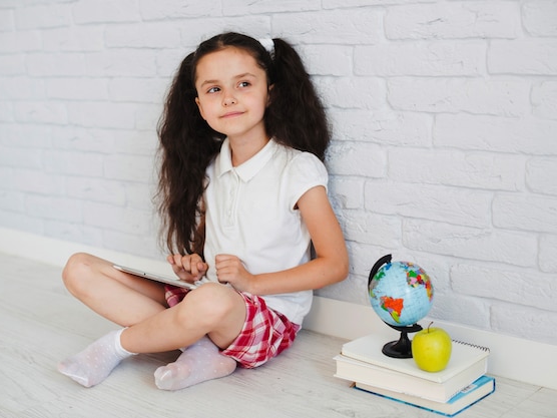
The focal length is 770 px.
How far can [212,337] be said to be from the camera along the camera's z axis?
1583mm

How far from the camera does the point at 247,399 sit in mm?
1474

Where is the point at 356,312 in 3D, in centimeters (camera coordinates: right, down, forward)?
(18, 23, 175)

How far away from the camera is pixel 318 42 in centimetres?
170

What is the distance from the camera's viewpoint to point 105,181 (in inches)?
88.4

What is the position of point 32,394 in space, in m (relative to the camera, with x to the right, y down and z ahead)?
(-0.49, 0.37, 1.52)

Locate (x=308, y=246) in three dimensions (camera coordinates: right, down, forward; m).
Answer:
(0.07, 0.08, 1.74)

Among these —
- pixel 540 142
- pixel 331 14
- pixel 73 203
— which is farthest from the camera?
pixel 73 203

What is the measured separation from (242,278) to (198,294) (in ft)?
0.53

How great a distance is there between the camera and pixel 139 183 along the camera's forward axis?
7.07 ft

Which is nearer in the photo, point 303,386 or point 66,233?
point 303,386

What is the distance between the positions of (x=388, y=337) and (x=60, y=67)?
133 centimetres

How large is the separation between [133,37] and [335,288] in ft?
2.87

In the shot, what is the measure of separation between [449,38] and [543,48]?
7.4 inches

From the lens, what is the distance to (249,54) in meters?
1.67

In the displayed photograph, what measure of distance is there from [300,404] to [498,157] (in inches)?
23.4

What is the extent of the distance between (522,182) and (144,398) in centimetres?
83

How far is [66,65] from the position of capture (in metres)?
2.27

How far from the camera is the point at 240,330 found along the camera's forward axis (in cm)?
156

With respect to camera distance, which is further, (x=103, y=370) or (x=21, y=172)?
(x=21, y=172)

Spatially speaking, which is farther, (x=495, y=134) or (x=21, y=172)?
(x=21, y=172)

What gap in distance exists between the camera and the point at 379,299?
4.73 ft

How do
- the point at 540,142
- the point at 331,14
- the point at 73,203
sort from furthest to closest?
1. the point at 73,203
2. the point at 331,14
3. the point at 540,142
